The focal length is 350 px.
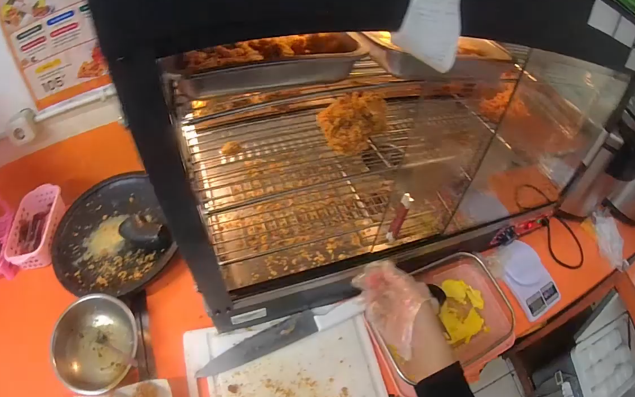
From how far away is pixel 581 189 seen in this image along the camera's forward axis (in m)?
0.805

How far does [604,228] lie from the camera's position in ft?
2.733

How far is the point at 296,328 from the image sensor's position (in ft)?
1.997

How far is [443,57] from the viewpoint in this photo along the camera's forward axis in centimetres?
24.9

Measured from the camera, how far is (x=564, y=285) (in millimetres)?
754

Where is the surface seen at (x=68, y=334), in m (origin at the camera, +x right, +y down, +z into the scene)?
(-0.517, 0.265, 0.537)

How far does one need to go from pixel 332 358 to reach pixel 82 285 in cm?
53.8

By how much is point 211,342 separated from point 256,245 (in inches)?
7.99

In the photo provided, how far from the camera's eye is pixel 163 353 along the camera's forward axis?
55.9 cm

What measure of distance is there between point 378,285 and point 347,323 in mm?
208

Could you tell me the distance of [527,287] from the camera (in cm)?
68.3

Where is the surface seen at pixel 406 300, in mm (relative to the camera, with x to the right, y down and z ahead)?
(117, 128, 424)

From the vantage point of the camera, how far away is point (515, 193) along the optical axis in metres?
0.859

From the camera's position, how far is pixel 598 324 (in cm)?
103.2

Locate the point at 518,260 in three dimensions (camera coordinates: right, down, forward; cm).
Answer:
(48.6, 13.0, 72.2)
